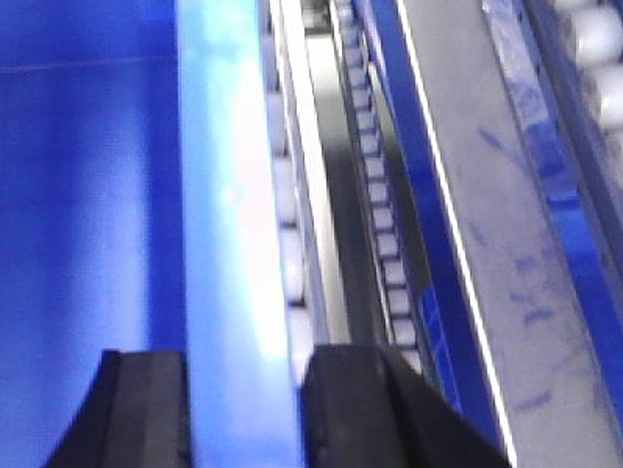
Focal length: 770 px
**Of the two, the point at (411,139) and the point at (242,56), which is closest to the camera?**
The point at (242,56).

**Depth reading at the point at (366,367)? No need to be exact. Write numbers in words.**
One hundred ten millimetres.

**which is nearer, the point at (185,3) or the point at (570,400)**
The point at (185,3).

**Estimate the true distance between the point at (114,56) and the point at (242,56). No need to be exact. Write numbers in words.**
Two hundred seven millimetres.

**How much distance separates the camera from the point at (114,56)? No need to be exact. Write numbers in words.**
Three hundred fourteen millimetres.

**Find the distance between the point at (366,367) and the point at (110,382). No need to be exact. Write numbers in words.**
Thirty-five millimetres.

**The point at (570,400) is how far from the point at (185,3)? No need to be exact. Write numbers in words.**
Two hundred six millimetres.

**How far is the point at (110,382) from where the picture was taken? No need to be exact. Write numbers in words.**
One hundred three millimetres.

